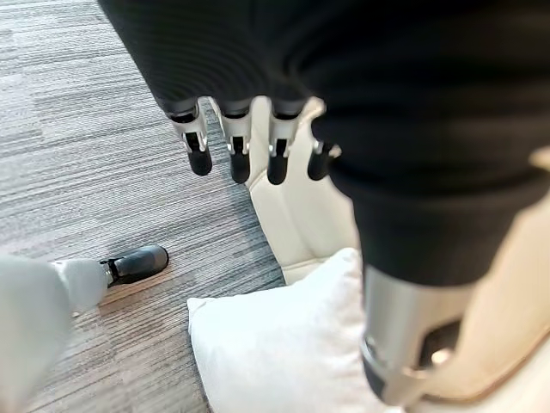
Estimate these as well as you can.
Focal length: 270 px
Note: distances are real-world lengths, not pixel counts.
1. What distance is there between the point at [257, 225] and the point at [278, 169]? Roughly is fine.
I'd say 20 in.
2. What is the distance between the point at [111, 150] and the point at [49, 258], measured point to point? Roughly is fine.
Around 10 in, point to point.
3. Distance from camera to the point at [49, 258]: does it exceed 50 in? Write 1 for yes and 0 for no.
0
